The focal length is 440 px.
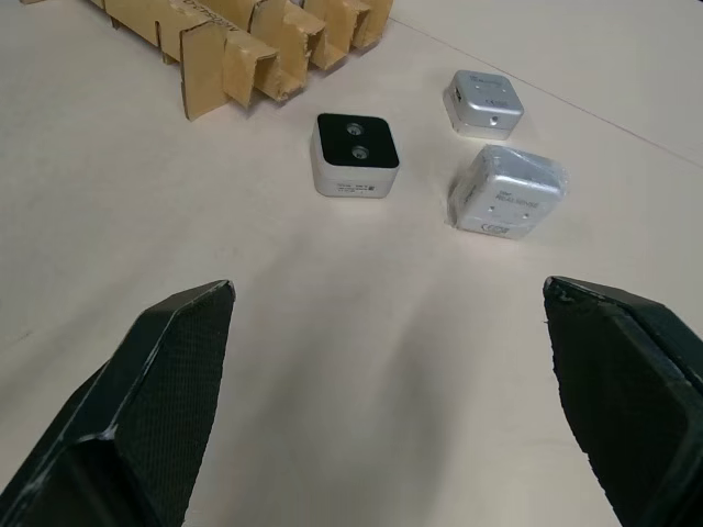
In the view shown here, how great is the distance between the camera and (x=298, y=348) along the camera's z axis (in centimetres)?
17.9

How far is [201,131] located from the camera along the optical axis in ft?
0.785

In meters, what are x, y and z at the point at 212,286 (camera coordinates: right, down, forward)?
(-0.029, 0.005, 0.093)

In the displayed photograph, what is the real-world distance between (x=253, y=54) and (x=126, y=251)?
117 millimetres

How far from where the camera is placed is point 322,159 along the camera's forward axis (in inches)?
8.67

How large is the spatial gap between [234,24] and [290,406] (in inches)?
7.86

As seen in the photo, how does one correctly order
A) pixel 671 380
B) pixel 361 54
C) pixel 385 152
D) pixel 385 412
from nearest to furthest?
pixel 671 380 → pixel 385 412 → pixel 385 152 → pixel 361 54

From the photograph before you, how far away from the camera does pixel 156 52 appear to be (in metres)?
0.268

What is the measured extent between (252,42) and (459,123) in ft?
0.457

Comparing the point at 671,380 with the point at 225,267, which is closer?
the point at 671,380

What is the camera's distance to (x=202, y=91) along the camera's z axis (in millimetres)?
235

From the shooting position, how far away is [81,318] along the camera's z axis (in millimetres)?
168

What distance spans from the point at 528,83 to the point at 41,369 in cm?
36.9

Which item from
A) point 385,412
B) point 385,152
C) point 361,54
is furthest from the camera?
point 361,54

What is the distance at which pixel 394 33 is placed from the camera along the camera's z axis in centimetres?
34.4

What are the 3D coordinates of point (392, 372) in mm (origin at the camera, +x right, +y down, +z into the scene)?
(20, 47, 182)

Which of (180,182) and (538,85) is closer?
(180,182)

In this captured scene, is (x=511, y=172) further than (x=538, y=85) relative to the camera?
No

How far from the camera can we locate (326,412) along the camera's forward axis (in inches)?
6.52

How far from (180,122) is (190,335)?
0.647 feet

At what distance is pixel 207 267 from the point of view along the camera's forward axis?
0.631 feet

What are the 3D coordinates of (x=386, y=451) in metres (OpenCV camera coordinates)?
(0.015, 0.072, 0.163)

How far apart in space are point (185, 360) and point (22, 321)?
0.428ft
